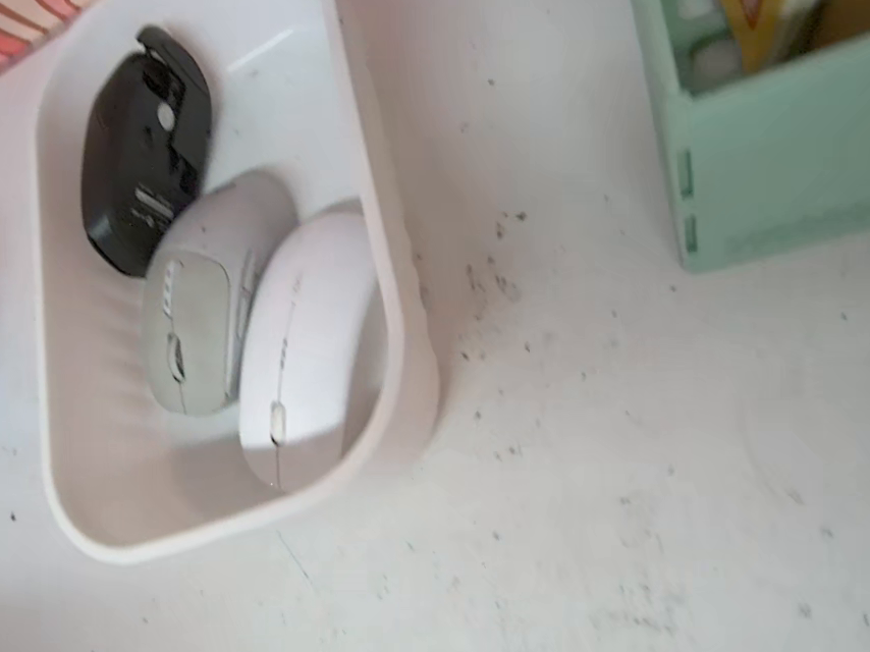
Before I go further, how long is the white mouse at (316, 302)?
[A] 0.171 metres [B] 0.113 metres [C] 0.397 metres [D] 0.261 metres
B
For my lab report, what is the width of the black mouse at (146, 149)?
[A] 0.006 metres [B] 0.013 metres [C] 0.056 metres [D] 0.027 metres
C
Please tell me the depth of the white mouse at (316, 302) as seen from the camera.
[A] 0.270 metres [B] 0.140 metres
A
Calculate the distance from the white mouse at (316, 302) to the black mouse at (146, 149).
[A] 0.125 metres [B] 0.200 metres
A
